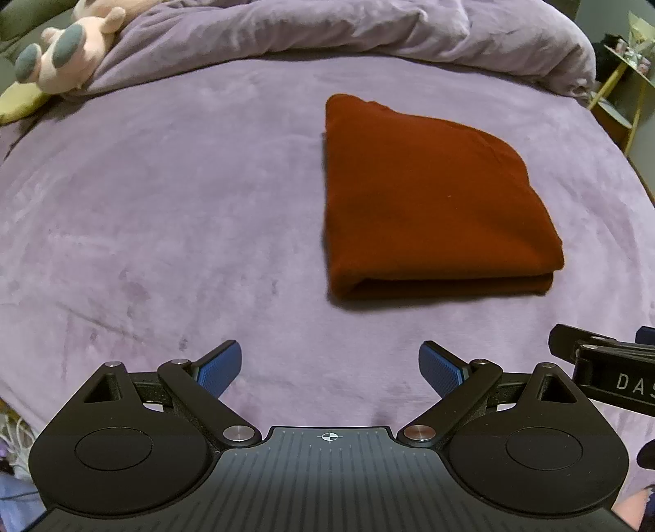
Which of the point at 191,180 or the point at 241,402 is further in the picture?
the point at 191,180

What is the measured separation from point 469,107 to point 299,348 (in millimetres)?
467

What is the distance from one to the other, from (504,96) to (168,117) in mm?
620

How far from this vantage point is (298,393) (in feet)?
0.67

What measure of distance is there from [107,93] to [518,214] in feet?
2.71

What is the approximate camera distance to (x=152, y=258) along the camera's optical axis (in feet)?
0.87

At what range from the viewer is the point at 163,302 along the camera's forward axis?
0.25 metres

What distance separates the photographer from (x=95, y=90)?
1.562 ft

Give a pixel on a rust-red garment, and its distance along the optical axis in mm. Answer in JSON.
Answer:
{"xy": [433, 196], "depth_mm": 245}

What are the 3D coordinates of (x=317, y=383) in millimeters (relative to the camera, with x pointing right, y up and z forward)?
(-7, -81, 209)

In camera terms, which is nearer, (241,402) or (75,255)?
(241,402)

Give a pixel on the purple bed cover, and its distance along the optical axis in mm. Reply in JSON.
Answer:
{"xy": [163, 204], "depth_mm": 304}

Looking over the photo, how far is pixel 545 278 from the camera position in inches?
9.46

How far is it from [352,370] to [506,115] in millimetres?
496

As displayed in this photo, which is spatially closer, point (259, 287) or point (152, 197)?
point (259, 287)

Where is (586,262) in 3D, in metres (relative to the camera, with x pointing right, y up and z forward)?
(0.303, 0.009, 0.263)

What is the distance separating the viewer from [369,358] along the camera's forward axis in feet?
0.72

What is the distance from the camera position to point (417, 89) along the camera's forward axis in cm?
44.6

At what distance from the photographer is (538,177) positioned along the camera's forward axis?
1.111ft
